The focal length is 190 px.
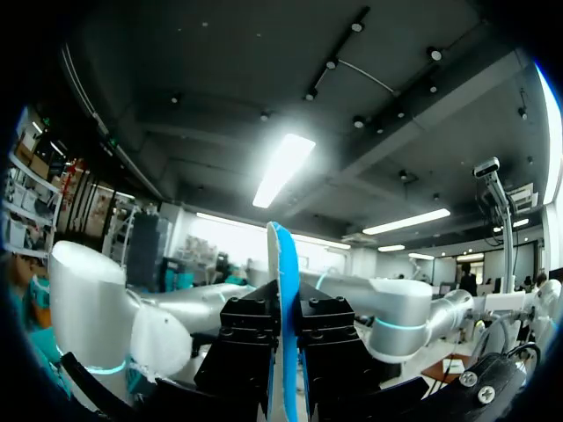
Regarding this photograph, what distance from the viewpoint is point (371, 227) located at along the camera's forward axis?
12.842 ft

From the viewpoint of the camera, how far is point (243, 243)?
4.921 meters

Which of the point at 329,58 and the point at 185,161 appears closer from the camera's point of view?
the point at 329,58

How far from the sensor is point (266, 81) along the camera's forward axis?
158.9 cm

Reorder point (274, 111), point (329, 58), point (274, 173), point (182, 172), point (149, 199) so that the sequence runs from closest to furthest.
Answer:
point (329, 58)
point (274, 111)
point (274, 173)
point (182, 172)
point (149, 199)

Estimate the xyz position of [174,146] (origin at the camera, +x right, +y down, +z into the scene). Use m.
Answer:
(-2.134, -1.328, 2.908)

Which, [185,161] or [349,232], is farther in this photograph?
[349,232]

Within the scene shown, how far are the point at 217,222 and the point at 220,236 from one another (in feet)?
1.341

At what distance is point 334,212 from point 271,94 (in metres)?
3.284

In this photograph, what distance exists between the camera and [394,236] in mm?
4930

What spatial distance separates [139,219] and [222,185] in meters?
2.889

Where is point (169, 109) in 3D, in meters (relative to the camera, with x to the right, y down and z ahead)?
(-1.725, -1.569, 2.002)

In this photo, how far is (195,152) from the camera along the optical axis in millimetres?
3034

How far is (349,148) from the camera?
232.6cm

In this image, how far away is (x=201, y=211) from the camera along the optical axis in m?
4.678

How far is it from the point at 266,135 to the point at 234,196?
8.366 feet

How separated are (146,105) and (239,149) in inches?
70.29

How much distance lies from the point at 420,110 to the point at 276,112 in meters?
1.635

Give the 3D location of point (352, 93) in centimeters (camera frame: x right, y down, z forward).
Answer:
(68.5, -127.4, 154.5)

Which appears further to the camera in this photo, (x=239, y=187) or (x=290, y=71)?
(x=239, y=187)

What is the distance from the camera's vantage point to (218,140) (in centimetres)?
237.0

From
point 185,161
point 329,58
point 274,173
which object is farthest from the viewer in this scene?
point 185,161

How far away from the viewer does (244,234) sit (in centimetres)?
499.2
